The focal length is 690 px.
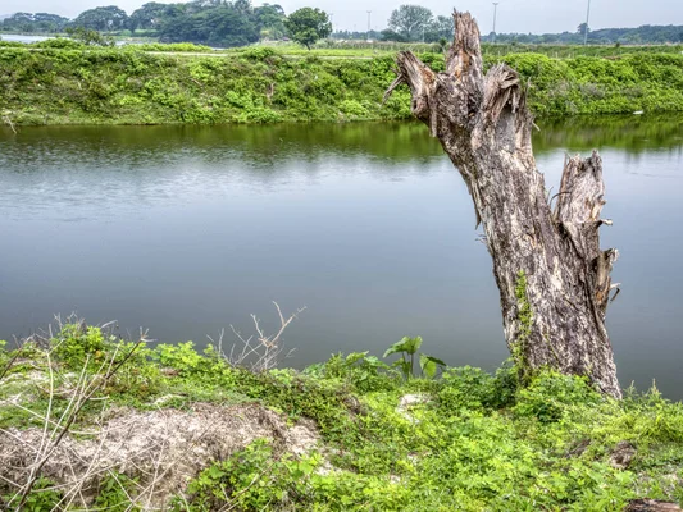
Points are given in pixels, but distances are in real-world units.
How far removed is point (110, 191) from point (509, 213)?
11.2 meters

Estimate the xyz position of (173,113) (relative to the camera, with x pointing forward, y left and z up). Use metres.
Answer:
(25.32, 6.19, 5.27)

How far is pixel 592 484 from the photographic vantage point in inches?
153

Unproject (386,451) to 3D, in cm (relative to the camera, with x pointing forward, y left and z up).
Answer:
(484, -32, -138)

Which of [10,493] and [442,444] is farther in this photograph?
[442,444]

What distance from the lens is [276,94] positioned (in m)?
27.5

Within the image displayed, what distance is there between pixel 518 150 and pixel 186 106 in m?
20.9

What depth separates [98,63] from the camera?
2566cm

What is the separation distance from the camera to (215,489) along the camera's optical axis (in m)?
3.98

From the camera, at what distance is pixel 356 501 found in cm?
394

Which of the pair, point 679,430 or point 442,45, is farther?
point 442,45

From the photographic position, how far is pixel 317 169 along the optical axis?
1872cm

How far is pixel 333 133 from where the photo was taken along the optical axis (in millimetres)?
24500

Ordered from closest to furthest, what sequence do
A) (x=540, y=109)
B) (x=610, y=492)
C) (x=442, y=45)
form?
1. (x=610, y=492)
2. (x=540, y=109)
3. (x=442, y=45)

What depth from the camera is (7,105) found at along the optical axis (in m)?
23.3

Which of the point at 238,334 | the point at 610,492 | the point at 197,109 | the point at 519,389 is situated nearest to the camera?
the point at 610,492

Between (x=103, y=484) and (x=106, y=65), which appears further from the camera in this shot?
(x=106, y=65)

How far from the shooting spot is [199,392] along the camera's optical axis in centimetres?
507

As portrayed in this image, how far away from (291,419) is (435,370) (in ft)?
8.13

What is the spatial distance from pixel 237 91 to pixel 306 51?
701 cm

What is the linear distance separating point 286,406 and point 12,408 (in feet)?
6.21

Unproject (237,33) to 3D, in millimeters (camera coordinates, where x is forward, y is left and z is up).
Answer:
(77801, 11750, 25168)

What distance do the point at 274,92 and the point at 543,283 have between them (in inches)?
894
